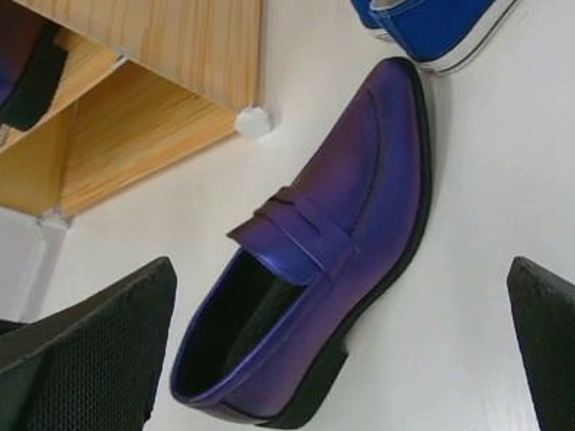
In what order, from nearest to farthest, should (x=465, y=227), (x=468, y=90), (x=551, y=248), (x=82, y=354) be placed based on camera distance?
(x=82, y=354)
(x=551, y=248)
(x=465, y=227)
(x=468, y=90)

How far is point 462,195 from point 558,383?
11.83 inches

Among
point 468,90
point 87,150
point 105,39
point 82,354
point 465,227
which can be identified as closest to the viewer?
point 82,354

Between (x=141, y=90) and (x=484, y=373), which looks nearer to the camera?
(x=484, y=373)

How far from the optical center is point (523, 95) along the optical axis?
0.385m

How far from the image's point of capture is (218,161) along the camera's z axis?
0.623 m

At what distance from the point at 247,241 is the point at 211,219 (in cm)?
21.3

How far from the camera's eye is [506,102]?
1.291ft

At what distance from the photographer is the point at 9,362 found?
3.52 inches

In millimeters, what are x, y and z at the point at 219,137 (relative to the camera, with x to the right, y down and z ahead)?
(-69, -83, 605)

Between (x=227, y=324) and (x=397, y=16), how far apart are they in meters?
0.258

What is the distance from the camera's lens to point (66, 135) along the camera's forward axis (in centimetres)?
87.9

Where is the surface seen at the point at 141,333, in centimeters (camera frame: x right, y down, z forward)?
(-3.2, 2.6, 13.0)

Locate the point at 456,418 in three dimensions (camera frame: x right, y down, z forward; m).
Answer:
(0.108, 0.130, 0.358)

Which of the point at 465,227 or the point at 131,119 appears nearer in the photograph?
the point at 465,227

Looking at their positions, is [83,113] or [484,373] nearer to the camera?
[484,373]

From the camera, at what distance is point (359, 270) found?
39.3cm

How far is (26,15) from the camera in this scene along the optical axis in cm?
57.6

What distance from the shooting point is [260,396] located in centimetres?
39.5

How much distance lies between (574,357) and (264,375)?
30.4cm

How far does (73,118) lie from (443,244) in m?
0.681

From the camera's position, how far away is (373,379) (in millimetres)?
409

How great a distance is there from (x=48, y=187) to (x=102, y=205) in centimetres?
11.0
